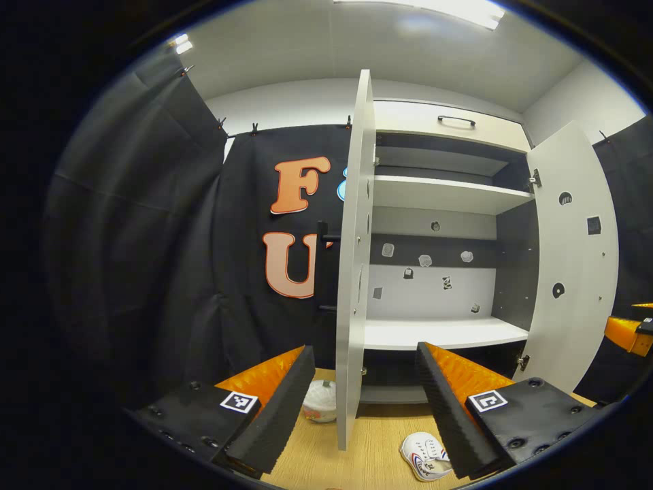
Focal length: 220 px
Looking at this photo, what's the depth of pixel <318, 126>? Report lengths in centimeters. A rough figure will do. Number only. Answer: 113
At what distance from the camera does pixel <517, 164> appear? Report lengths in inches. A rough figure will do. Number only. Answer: 19
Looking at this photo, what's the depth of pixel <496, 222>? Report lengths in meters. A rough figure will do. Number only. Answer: 0.66
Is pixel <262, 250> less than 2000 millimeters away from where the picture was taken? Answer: Yes.
